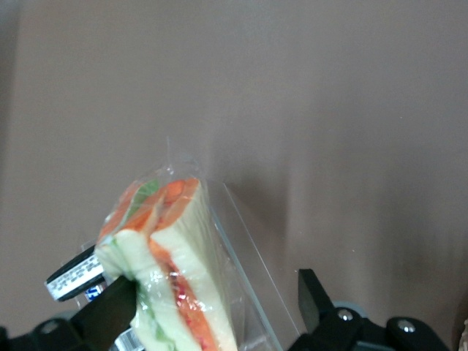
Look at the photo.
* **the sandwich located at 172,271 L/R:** Left.
